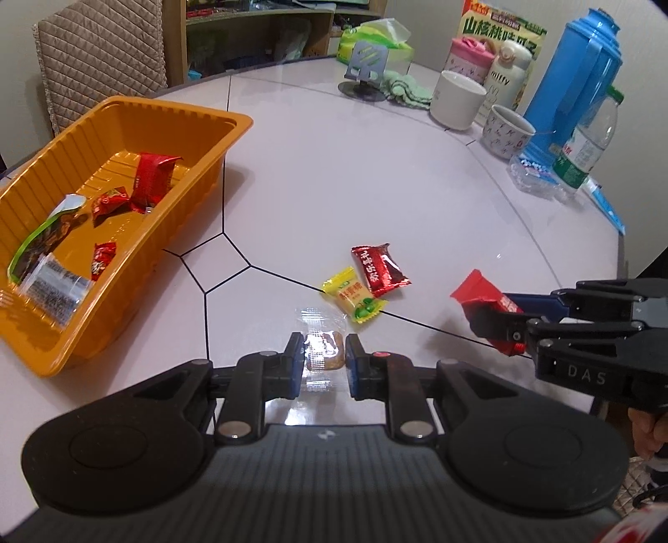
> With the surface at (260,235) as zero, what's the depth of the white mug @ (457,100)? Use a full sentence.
The front-to-back separation from the surface at (260,235) back to the white mug @ (457,100) is 147 millimeters.
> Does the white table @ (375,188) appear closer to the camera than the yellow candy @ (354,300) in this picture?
No
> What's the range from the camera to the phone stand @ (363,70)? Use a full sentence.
In camera coordinates, the phone stand @ (363,70) has a depth of 443 millimeters.
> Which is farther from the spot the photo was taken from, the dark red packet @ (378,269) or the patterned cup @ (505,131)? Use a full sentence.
Seen from the camera, of the dark red packet @ (378,269) and the patterned cup @ (505,131) the further one is the patterned cup.
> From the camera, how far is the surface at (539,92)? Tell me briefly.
The camera depth at the surface at (539,92) is 422 millimeters.
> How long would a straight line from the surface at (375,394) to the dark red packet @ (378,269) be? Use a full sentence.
The Euclidean distance from the surface at (375,394) to the dark red packet @ (378,269) measures 165 millimeters.
